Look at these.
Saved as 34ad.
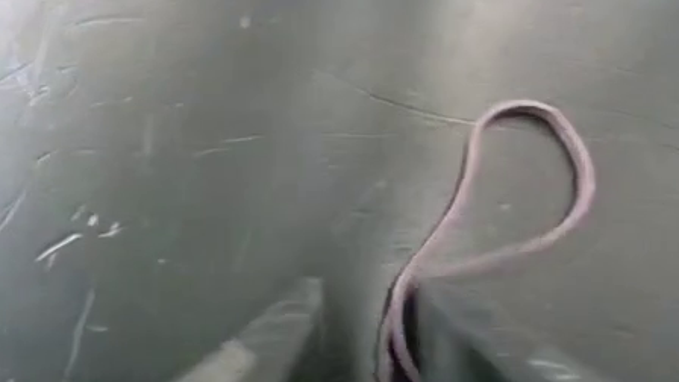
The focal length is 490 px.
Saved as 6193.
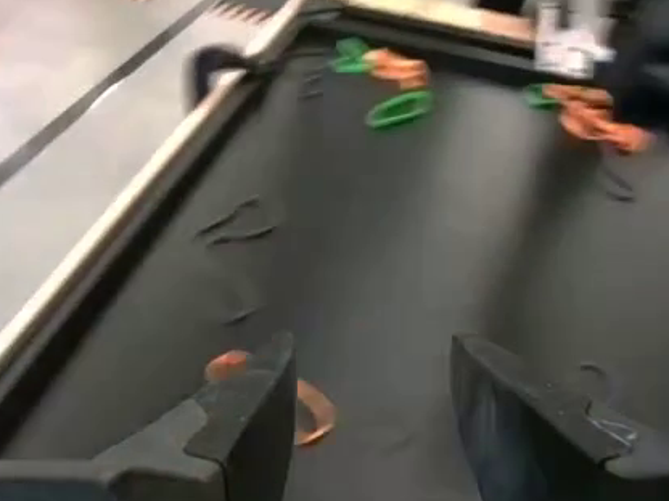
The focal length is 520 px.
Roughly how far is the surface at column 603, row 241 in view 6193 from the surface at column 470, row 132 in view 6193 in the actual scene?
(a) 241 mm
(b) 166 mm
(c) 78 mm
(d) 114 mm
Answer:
b
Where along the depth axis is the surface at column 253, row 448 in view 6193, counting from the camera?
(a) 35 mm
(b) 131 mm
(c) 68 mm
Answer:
c
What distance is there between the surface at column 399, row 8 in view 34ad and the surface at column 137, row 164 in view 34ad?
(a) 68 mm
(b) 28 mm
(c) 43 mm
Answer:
a
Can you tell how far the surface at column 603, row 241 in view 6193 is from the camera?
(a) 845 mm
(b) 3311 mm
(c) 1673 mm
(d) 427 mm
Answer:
d
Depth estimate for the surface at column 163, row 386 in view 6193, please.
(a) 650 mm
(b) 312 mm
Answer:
b
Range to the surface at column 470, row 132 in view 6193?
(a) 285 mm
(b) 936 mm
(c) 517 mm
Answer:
c
